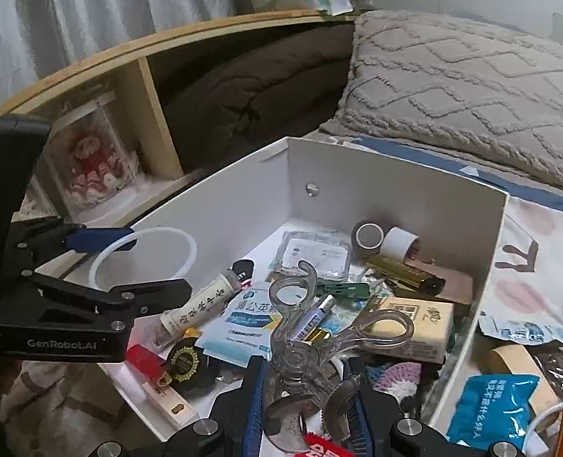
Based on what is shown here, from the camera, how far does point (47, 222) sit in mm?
198

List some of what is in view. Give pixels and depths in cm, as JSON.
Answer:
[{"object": "box", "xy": [460, 238], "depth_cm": 28.8}]

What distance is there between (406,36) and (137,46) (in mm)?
555

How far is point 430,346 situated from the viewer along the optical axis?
19.4cm

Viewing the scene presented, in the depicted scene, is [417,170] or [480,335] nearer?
[480,335]

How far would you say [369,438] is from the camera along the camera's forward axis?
0.217ft

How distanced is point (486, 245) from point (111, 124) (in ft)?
1.933

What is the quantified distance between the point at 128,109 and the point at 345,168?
44.1 centimetres

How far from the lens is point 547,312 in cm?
24.0

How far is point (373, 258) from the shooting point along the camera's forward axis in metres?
0.315

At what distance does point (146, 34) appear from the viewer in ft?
2.293

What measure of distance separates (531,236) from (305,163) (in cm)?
30.8

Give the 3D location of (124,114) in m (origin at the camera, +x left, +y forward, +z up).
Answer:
(0.300, 0.544, 0.229)

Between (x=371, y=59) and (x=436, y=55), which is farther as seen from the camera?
(x=371, y=59)

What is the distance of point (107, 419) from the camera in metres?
0.222

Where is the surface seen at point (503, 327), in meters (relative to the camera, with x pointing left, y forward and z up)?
(-0.192, 0.221, -0.078)

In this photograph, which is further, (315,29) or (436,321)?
(315,29)

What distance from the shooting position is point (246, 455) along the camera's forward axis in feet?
0.212
